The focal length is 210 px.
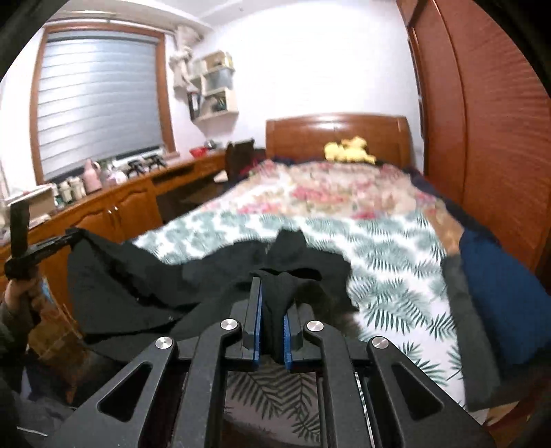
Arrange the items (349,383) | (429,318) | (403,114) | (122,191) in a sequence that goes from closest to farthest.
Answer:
(349,383) < (429,318) < (122,191) < (403,114)

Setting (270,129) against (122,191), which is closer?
(122,191)

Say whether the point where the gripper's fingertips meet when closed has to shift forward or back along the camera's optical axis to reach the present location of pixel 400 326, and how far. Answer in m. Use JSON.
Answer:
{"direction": "forward", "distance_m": 0.196}

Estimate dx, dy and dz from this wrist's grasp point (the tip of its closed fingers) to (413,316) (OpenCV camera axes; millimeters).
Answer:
(295, 143, 204)

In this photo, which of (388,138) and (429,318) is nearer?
(429,318)

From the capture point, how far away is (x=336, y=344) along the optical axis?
0.213 feet

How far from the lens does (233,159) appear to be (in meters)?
1.644

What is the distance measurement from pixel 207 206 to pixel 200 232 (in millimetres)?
423

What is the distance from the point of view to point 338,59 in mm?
1560

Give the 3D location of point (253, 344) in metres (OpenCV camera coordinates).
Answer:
(-0.006, 0.042, 0.069)

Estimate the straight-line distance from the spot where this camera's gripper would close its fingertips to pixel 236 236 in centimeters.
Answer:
68.7

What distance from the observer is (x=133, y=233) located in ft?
4.240

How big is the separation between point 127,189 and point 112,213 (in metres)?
0.212

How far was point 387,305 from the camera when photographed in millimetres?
390

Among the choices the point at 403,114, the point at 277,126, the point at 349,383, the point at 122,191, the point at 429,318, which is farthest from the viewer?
the point at 277,126

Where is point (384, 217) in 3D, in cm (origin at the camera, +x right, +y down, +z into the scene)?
(47.4, -4.7, 78.2)

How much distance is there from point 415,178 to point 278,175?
3.684ft

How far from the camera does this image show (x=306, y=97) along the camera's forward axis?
1.878 metres

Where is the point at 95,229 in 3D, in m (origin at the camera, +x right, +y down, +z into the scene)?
(-1.096, 0.006, 1.005)

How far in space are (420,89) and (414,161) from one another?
796 mm

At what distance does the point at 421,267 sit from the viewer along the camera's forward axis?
45.3 centimetres

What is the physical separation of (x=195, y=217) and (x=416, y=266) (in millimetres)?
993

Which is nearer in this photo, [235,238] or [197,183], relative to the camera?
[235,238]

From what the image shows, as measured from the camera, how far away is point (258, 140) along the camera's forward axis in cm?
228.7

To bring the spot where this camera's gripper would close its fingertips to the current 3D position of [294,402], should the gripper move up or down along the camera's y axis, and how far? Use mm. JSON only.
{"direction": "down", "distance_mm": 224}

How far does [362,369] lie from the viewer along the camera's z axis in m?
0.060

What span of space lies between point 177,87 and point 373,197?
2325mm
